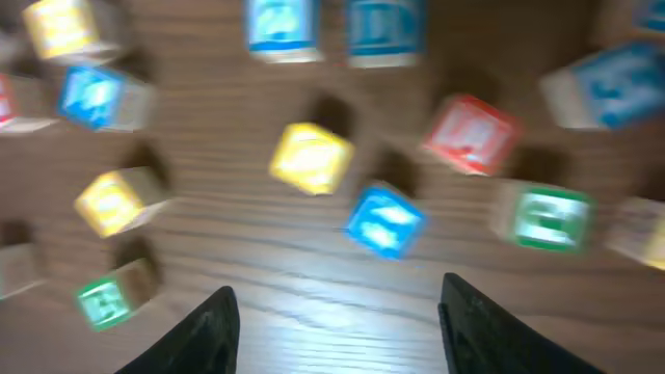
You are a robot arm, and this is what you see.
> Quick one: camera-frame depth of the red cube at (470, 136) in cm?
16.3 cm
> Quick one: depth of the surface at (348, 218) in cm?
20.9 cm
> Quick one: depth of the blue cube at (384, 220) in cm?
17.5 cm
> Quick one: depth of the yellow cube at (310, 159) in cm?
17.7 cm
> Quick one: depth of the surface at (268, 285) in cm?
22.4 cm
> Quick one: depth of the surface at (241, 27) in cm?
20.3 cm
